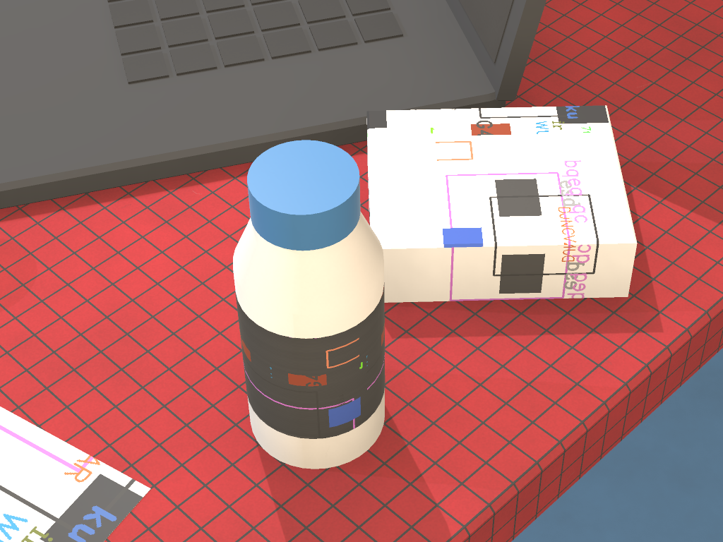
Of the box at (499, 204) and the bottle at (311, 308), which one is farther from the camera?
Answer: box
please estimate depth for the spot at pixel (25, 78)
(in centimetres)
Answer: 55.5
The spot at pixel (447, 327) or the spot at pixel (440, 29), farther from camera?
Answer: spot at pixel (440, 29)
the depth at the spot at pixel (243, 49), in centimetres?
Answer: 56.4
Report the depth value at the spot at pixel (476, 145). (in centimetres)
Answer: 49.9
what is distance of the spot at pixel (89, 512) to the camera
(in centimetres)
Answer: 42.5
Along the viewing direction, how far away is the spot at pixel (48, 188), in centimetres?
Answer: 51.6
